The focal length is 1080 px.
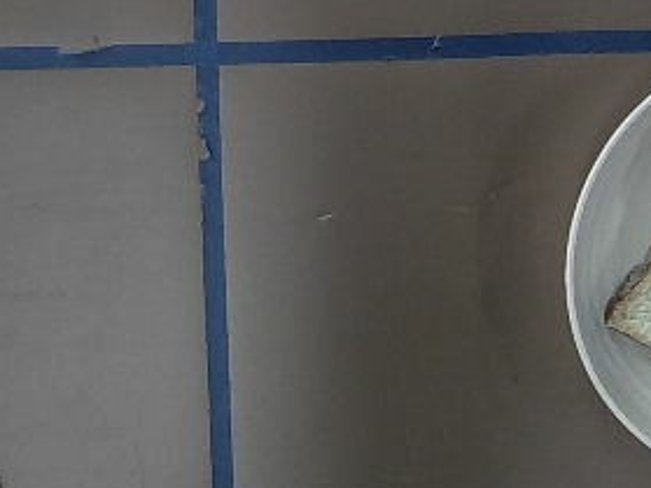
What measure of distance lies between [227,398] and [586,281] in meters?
0.171

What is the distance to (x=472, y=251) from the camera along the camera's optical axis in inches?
19.38

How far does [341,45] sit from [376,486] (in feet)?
0.672

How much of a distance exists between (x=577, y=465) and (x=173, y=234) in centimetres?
21.7

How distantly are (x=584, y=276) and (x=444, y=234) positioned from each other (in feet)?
0.212

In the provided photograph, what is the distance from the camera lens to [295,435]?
505 mm

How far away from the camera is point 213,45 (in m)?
0.476

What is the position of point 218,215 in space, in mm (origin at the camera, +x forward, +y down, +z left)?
(488, -13, 48)

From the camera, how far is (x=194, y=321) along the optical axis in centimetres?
49.6

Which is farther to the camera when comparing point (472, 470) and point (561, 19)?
point (472, 470)

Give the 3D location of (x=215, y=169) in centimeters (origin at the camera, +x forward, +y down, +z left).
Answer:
(48.5, -3.3, 4.9)

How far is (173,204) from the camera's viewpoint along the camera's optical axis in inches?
19.17

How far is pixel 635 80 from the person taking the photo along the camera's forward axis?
48.1 centimetres

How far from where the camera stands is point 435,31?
1.563 feet

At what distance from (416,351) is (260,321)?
2.89 inches

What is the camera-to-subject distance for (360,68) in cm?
47.8

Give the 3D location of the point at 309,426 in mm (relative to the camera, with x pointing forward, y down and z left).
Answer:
(504, 85, 8)

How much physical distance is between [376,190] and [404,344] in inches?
2.86

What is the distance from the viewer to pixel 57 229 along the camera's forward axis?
1.601 feet
